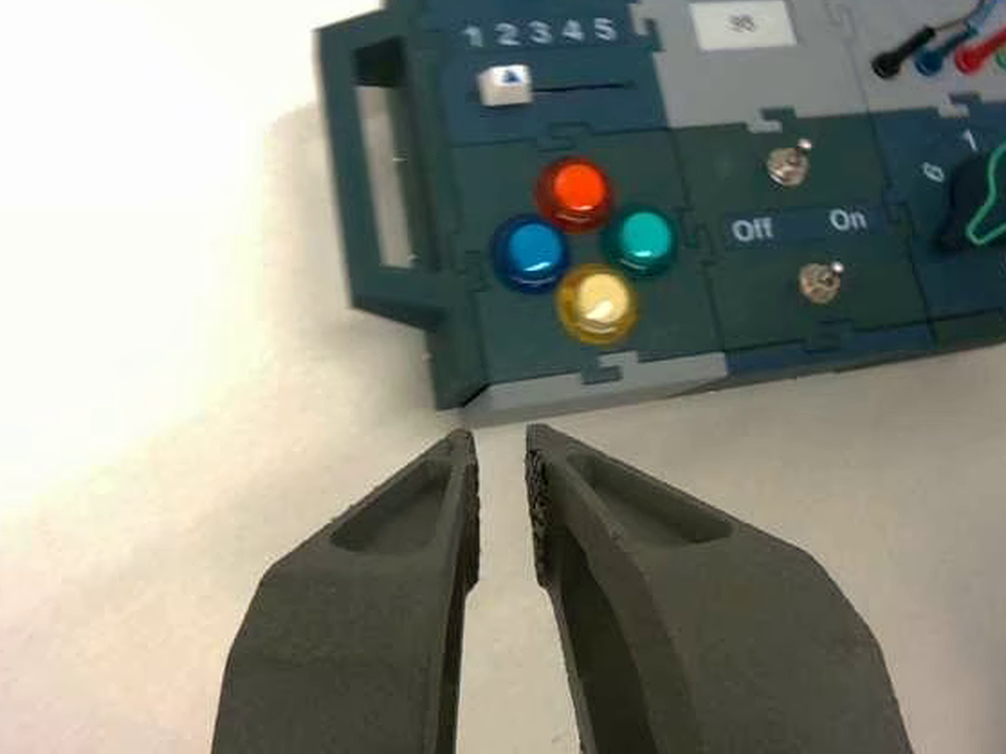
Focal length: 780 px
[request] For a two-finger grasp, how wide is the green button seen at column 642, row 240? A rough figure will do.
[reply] 1 in.
